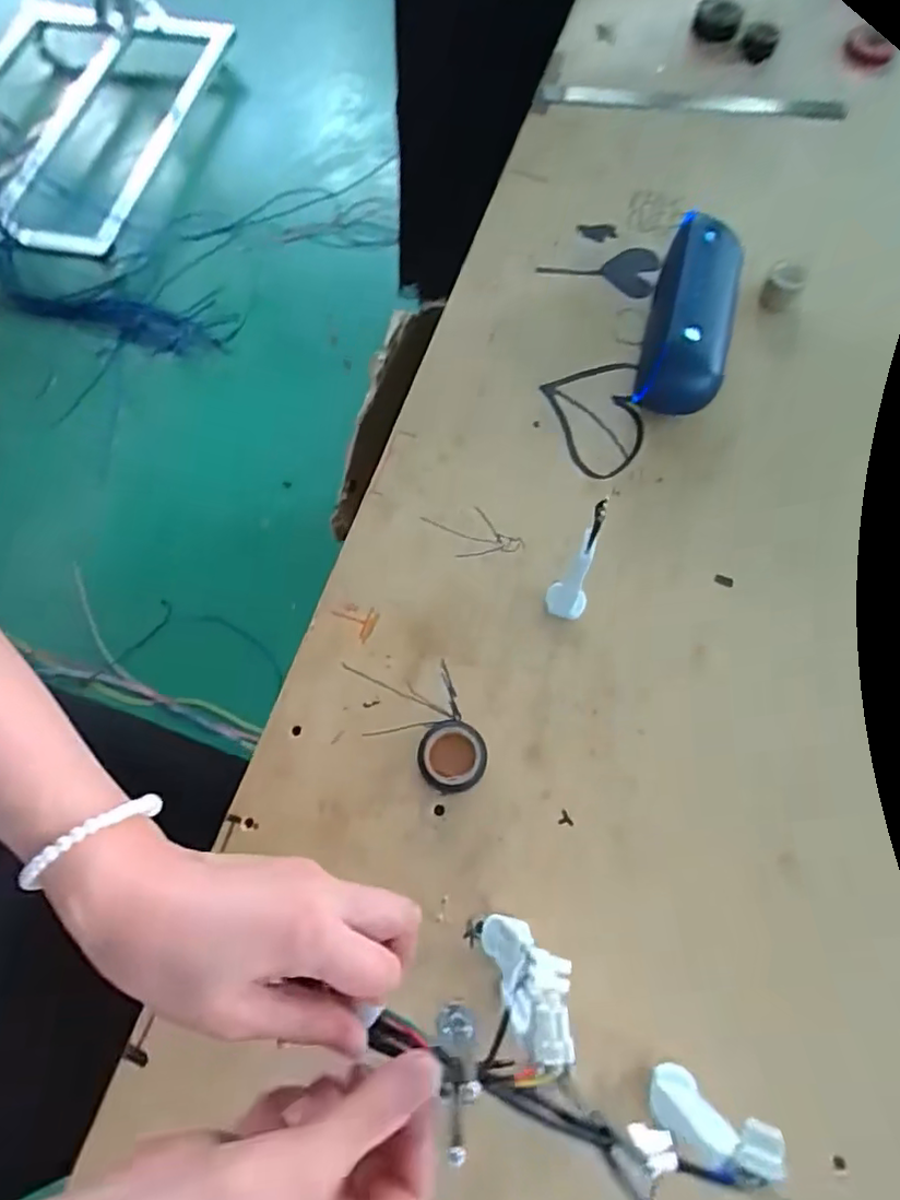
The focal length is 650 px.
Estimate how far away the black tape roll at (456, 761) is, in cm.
43.2
